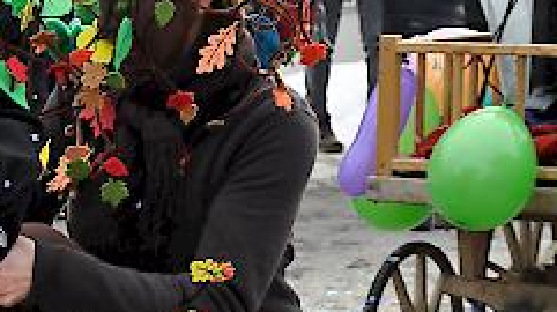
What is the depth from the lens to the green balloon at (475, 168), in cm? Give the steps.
Opposite edges: (482, 107), (481, 231)
Physical span across the line of sight ≈ 27.6 cm
Span in the image = √((482 − 481)² + (231 − 107)²) = 124 px
Focal length ≈ 1950 px
Depth = focal length × physical span / span in the image = 1950 × 27.6 / 124 = 434.0 cm
